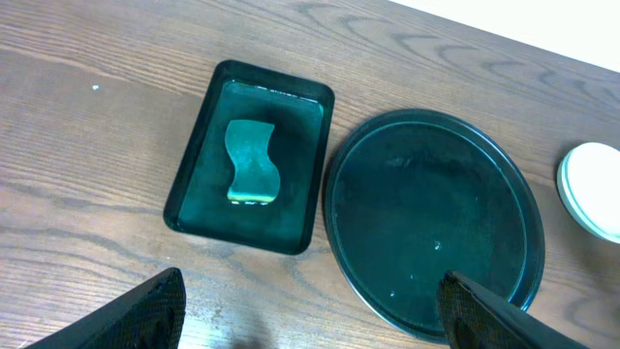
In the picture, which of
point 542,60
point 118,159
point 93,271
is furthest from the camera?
point 542,60

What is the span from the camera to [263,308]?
0.402m

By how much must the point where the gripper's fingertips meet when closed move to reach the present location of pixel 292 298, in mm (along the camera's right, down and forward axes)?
(-26, 128, 319)

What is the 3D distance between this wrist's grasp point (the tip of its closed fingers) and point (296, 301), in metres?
0.345

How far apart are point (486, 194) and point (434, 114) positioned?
162 millimetres

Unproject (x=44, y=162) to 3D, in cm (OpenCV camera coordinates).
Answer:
(-35.5, -1.7, 41.1)

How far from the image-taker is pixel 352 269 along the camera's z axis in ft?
1.439

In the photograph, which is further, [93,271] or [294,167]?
[294,167]

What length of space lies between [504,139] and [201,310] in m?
0.586

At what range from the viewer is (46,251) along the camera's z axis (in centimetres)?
37.6

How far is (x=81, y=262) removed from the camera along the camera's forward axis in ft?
1.244

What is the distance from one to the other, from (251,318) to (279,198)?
16.2 cm

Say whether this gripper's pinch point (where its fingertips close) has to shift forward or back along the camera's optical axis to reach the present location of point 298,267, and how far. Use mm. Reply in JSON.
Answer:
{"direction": "forward", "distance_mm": 334}

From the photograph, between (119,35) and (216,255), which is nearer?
(216,255)

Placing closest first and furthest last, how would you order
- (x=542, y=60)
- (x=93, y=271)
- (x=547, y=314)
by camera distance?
(x=93, y=271) → (x=547, y=314) → (x=542, y=60)

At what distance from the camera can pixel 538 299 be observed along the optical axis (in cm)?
48.4

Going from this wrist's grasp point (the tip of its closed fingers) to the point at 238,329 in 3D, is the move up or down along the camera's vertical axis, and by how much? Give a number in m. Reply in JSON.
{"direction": "down", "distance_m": 0.158}

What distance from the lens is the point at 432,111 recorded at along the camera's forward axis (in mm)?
555

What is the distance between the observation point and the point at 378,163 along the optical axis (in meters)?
0.508

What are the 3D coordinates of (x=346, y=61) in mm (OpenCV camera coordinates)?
(61, -208, 575)

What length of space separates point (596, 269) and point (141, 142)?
754 millimetres

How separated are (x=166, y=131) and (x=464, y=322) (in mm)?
466

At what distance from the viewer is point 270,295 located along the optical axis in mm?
409

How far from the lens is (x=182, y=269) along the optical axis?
39.8 centimetres

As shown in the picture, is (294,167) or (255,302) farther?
(294,167)

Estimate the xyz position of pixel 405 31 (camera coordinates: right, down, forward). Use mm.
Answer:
(188, -291, 635)

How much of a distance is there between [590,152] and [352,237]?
0.510m
